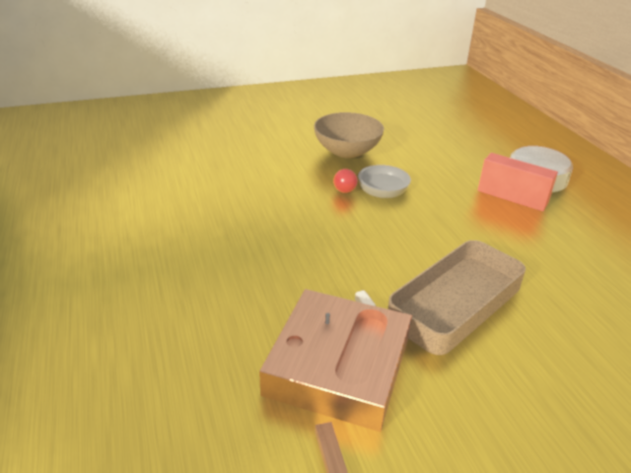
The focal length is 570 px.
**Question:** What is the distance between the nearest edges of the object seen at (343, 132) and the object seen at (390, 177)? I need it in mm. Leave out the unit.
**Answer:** 30

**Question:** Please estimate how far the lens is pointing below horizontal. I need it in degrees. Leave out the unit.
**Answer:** 36

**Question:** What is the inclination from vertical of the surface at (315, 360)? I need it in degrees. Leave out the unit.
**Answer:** 90

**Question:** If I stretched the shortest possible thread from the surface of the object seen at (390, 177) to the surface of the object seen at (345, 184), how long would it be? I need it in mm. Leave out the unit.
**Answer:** 5

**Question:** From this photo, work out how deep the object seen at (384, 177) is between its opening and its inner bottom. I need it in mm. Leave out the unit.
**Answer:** 10

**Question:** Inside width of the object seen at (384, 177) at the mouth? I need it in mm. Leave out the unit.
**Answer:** 66

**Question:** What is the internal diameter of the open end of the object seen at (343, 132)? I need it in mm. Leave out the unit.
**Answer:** 102

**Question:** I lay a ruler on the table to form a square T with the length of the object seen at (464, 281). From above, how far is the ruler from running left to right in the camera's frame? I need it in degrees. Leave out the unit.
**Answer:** 45

